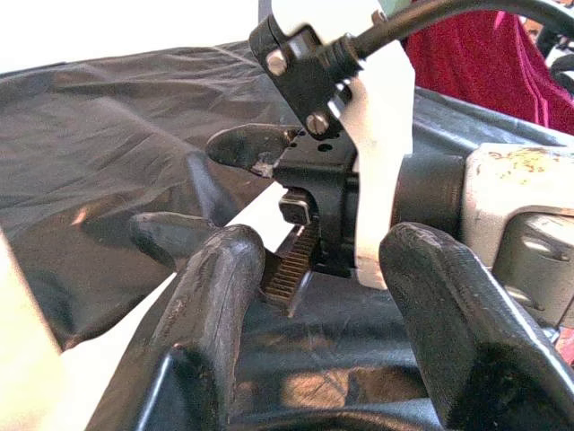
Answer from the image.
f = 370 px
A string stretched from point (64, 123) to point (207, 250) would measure thirty-eight centimetres.
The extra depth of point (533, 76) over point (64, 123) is thirty-nine centimetres.
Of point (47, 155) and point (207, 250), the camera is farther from point (47, 155).
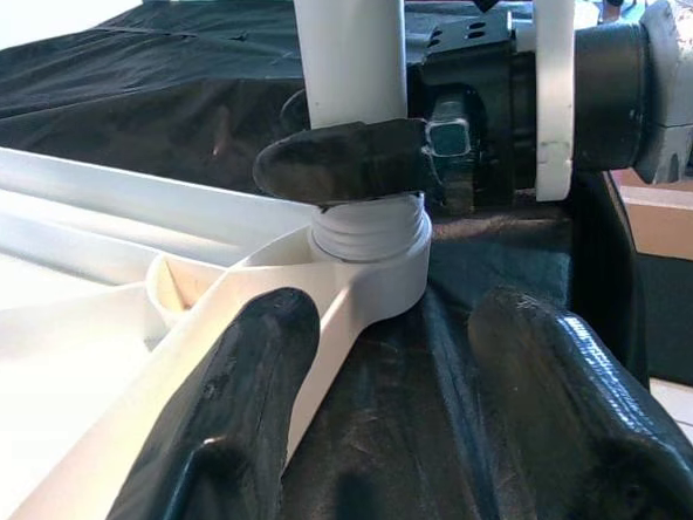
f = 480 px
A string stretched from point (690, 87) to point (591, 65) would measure three centimetres.
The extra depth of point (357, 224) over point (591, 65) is four centimetres.
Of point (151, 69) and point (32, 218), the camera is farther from point (151, 69).
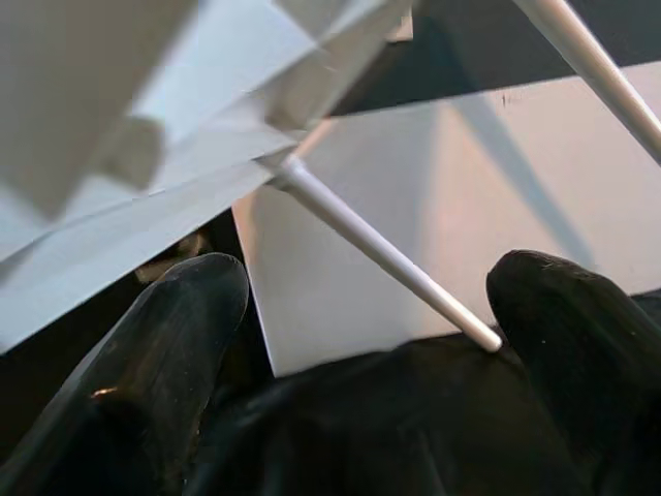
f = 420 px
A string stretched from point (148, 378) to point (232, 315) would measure three centimetres.
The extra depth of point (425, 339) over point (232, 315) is fifty-three centimetres.
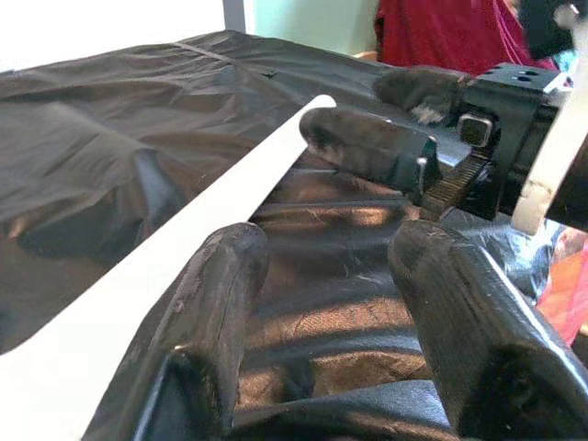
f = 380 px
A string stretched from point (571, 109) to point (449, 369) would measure ten centimetres.
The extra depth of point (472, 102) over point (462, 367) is nine centimetres.
